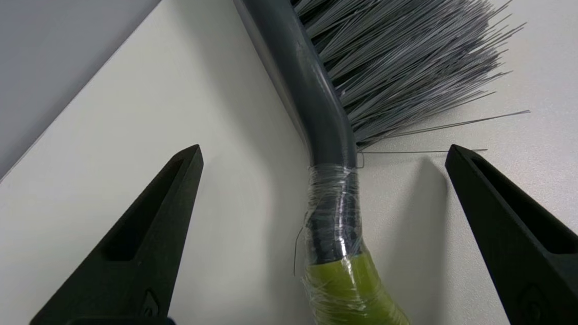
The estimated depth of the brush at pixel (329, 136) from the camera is 10.9 cm.
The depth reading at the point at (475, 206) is 9.9 cm.
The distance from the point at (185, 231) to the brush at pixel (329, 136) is 5.5 cm.
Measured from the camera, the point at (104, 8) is 15.3 cm away.
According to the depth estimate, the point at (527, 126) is 13.2 cm from the camera.
